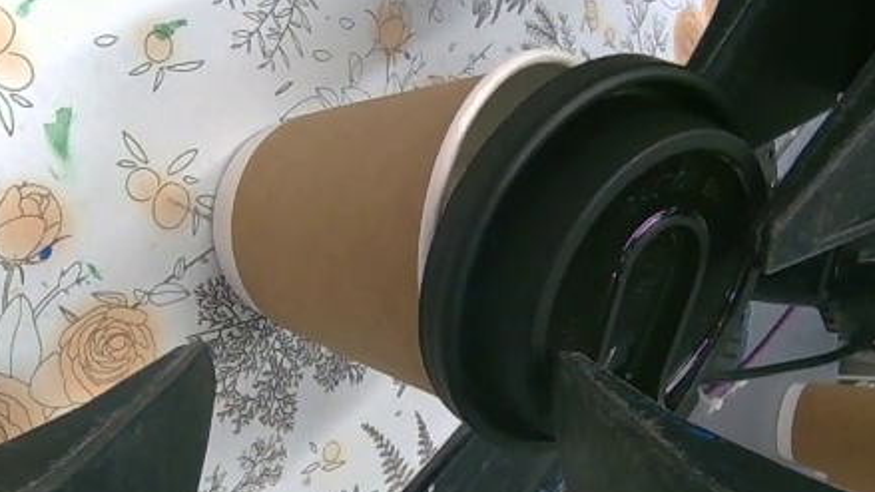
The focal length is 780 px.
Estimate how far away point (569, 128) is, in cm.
14.7
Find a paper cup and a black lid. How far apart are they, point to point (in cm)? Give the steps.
Paper cup: at (329, 202), depth: about 17.7 cm
Black lid: at (604, 208), depth: about 14.0 cm
Difference in the image plane: about 5.2 cm
Depth difference = 17.7 - 14.0 = 3.7 cm
Distance = sqrt(difference in the image plane^2 + depth difference^2) = sqrt(5.2^2 + 3.7^2) = 6.4 cm
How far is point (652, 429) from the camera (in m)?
0.101
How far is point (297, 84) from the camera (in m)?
0.240
